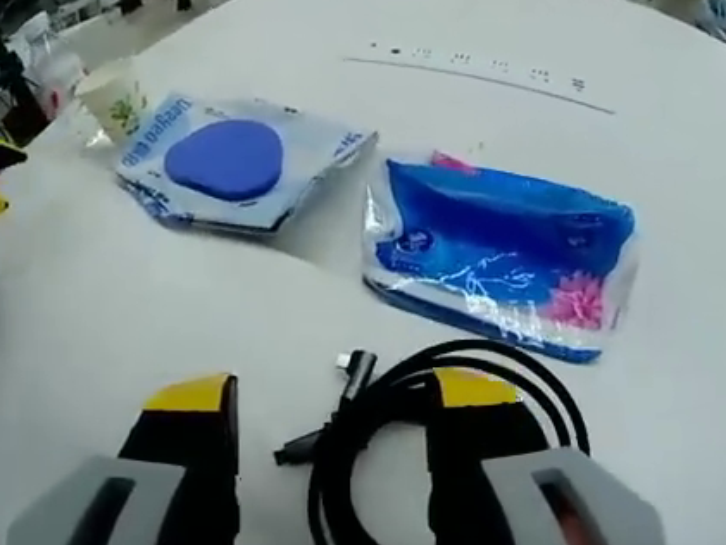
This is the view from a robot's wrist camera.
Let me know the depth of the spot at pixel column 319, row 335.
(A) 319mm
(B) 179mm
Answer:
B
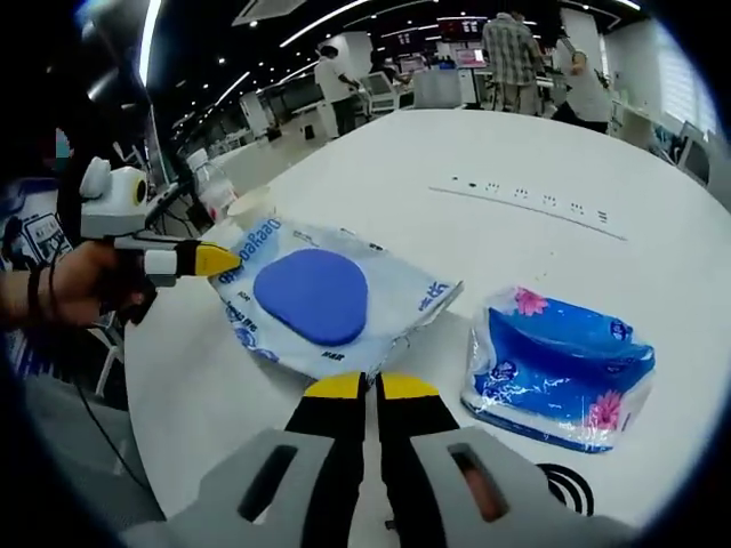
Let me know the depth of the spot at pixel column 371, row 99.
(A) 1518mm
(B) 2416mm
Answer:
B
